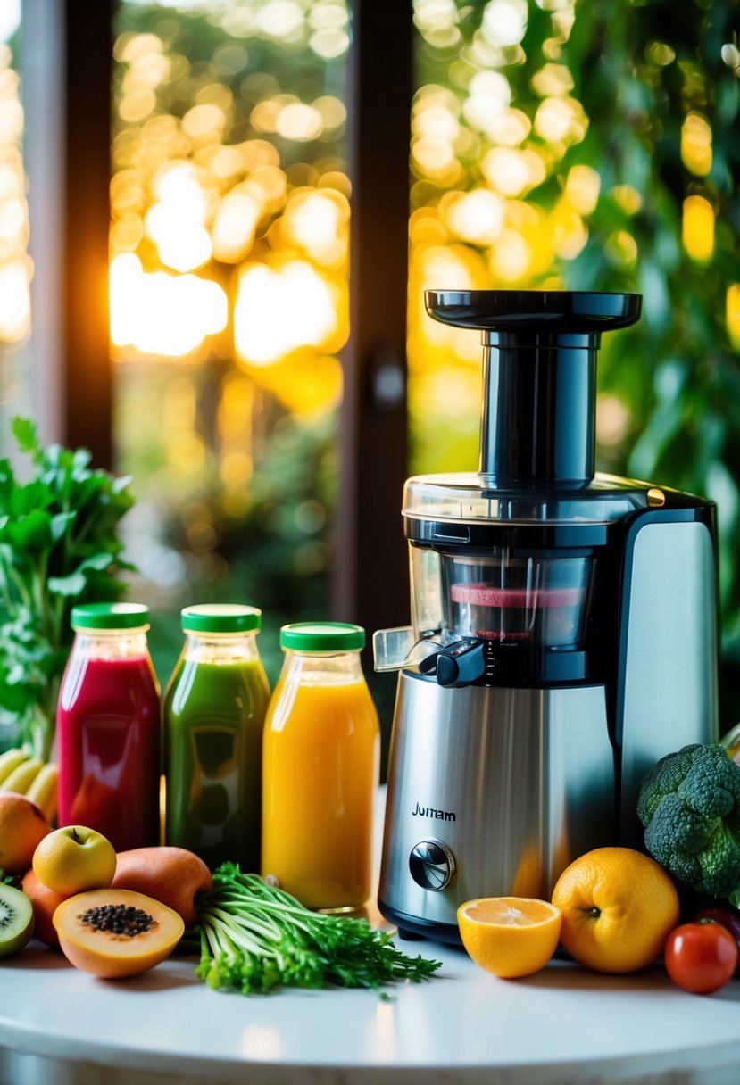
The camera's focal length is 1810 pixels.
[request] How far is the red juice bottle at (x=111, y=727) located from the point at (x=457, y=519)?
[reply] 0.29 m
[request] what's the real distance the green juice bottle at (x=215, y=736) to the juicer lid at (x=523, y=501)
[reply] 0.28 m
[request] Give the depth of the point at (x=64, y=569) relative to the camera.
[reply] 1.44 m
